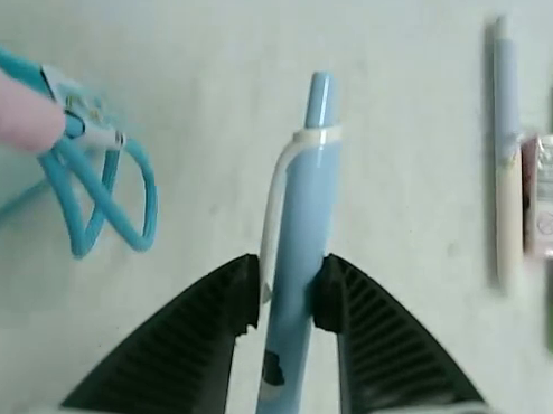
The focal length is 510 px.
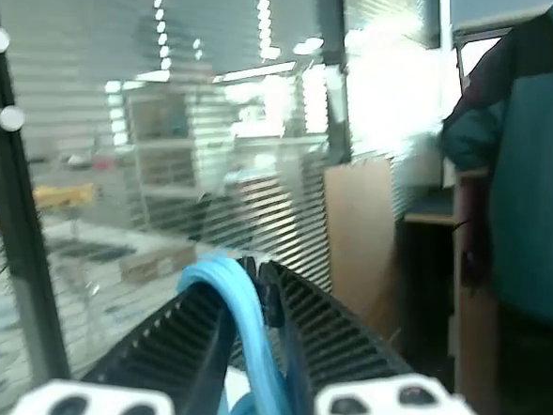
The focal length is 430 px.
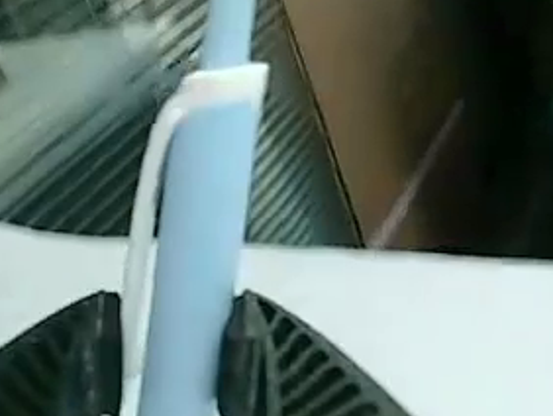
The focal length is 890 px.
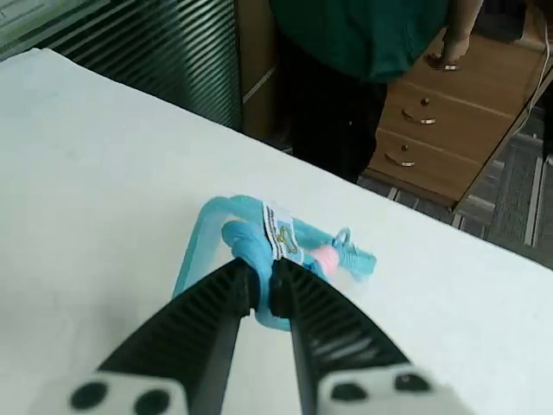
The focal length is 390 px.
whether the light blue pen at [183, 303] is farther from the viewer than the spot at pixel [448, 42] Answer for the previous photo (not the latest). No.
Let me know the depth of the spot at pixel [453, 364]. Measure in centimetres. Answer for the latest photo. 38.2
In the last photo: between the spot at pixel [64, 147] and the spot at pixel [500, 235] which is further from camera spot at pixel [500, 235]
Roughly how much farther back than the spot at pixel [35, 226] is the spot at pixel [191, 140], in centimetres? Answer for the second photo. 21.2
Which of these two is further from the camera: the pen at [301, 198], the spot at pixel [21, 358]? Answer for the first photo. spot at pixel [21, 358]
